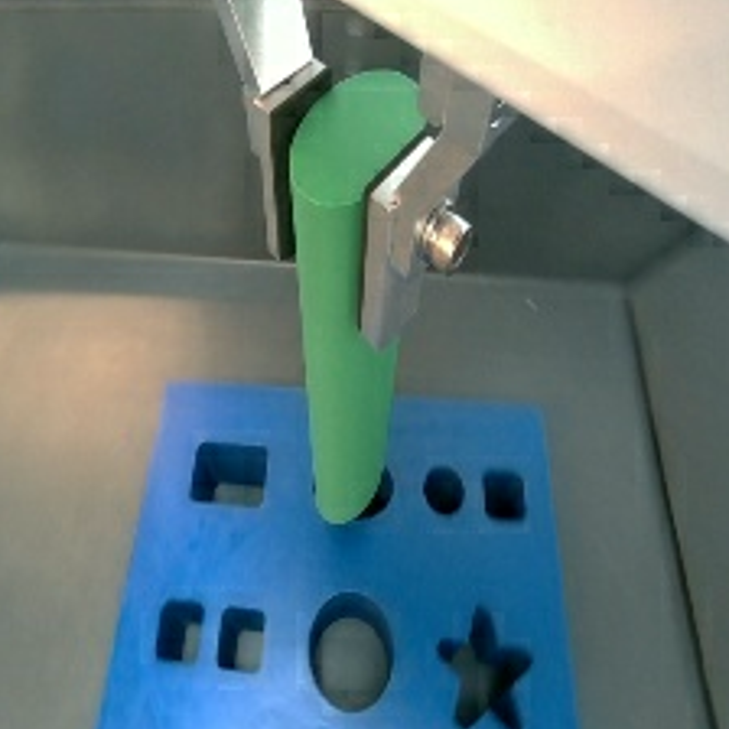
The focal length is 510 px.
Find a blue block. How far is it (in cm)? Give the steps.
Location: (232, 551)
Edges: (128, 589), (561, 589)
Size in the image = 561 - 128 = 433 px
Real size ≈ 22.8 cm
Distance = focal length × real size / size in the image = 510 × 22.8 / 433 = 26.9 cm
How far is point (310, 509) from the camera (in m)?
0.284
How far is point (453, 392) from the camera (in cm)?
36.5
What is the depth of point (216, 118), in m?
0.358
